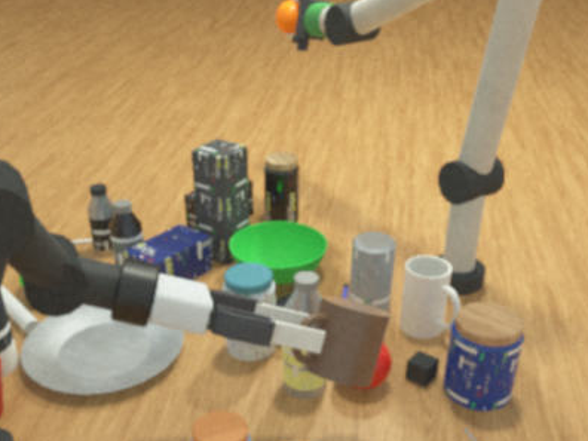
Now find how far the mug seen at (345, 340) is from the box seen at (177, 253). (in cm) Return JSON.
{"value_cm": 46.8}
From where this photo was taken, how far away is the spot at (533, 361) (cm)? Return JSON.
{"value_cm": 101.8}
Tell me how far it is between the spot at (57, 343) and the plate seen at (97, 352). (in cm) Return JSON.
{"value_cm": 6.9}
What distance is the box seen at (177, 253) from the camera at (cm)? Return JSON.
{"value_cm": 115.9}
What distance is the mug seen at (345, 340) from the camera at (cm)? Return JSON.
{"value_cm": 77.2}
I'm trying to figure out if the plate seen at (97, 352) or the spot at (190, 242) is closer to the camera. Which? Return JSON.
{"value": "plate seen at (97, 352)"}
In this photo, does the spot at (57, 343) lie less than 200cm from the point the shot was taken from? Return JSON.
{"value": true}
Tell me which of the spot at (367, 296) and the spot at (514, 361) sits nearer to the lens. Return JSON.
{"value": "spot at (514, 361)"}
